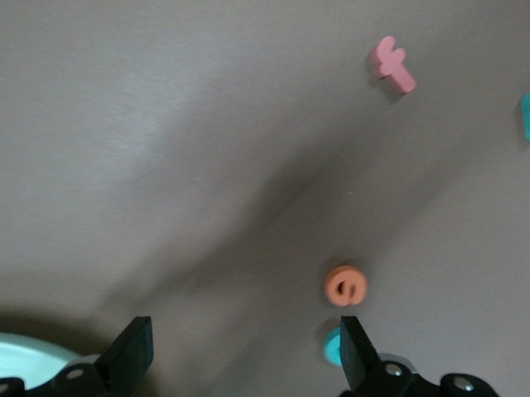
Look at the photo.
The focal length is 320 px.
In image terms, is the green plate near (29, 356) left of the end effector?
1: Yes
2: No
1
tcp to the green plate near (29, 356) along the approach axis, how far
0.007 m
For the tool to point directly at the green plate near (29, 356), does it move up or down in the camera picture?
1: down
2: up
1
